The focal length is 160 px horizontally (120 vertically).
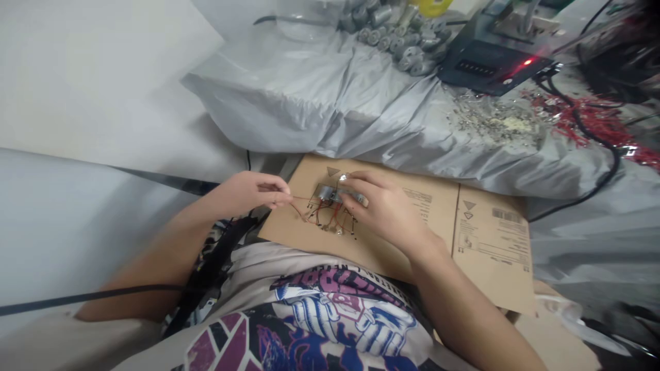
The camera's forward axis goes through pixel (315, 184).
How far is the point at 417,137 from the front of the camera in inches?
9.55

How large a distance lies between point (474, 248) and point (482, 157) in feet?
0.774

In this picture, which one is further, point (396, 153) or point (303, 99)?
point (396, 153)

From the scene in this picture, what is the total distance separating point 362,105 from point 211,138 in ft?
1.329

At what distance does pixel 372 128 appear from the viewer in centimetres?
24.2

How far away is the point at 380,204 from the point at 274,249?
0.744 feet

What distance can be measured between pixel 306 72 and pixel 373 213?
0.967ft

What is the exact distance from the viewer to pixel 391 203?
0.649 feet

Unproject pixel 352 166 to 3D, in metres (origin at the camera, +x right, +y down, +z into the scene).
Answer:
(0.083, -0.054, 0.365)

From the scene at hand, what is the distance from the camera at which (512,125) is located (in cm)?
25.7

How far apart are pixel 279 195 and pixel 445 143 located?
0.269m

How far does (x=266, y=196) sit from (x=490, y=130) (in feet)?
1.177

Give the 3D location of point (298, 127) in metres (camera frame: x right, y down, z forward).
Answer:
(-0.028, -0.122, 0.260)

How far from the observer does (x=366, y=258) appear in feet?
0.959

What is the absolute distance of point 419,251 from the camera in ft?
0.606

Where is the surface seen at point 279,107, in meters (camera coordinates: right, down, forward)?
(-0.054, -0.152, 0.242)

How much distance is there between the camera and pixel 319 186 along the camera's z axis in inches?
13.37

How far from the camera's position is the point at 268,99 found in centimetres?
23.5

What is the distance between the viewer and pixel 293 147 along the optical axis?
0.296 meters
